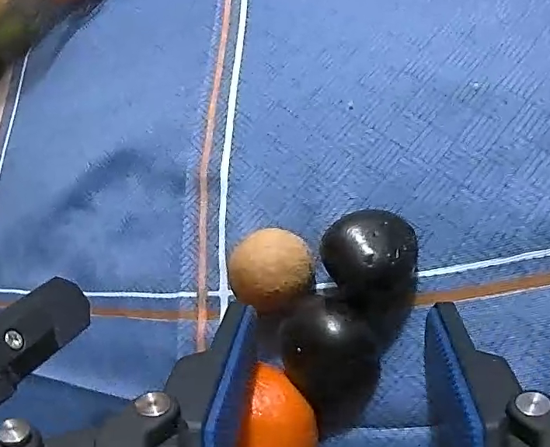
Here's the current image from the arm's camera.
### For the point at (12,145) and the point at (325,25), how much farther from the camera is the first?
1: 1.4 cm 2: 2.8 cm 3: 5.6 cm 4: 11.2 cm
4: 11.2 cm

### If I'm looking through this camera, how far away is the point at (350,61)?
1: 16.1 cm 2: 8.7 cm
1: 16.1 cm

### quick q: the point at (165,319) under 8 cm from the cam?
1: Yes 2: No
2: No

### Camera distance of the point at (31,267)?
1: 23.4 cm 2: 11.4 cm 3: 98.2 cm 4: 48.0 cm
1: 23.4 cm

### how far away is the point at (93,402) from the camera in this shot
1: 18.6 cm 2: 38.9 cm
1: 18.6 cm

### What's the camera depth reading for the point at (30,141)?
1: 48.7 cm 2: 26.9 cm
2: 26.9 cm

